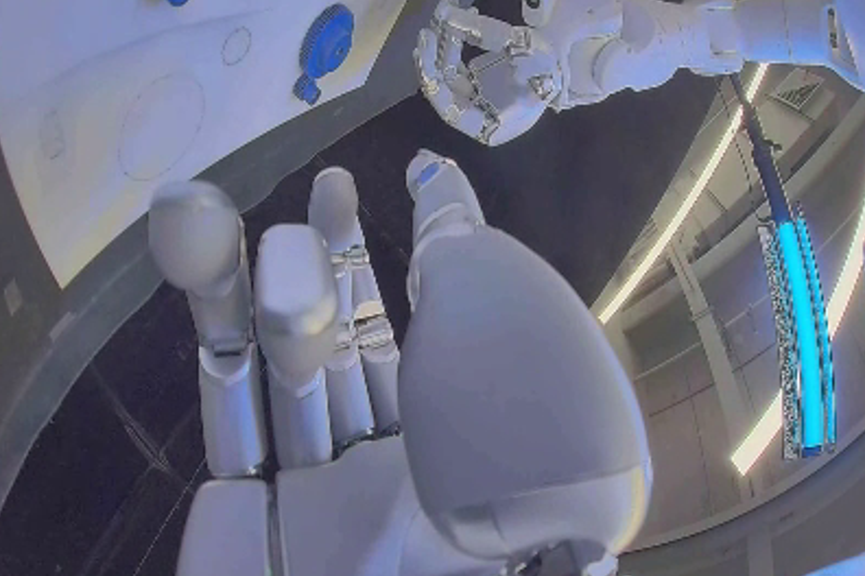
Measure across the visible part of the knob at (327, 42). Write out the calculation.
Physical span ≈ 6.0 cm
Edges: (310, 78), (345, 7)
Span in pixels = √((345 − 310)² + (78 − 7)²) = 79 px
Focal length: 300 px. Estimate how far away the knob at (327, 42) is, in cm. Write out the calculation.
Depth = focal length × physical span ÷ span in pixels = 300 × 6.0 ÷ 79 = 22.8 cm
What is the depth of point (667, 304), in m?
2.60
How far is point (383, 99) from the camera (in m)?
0.57
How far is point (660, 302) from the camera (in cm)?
268.0
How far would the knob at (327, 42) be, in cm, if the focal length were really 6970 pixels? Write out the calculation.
Depth = focal length × physical span ÷ span in pixels = 6970 × 6.0 ÷ 79 = 529.4 cm
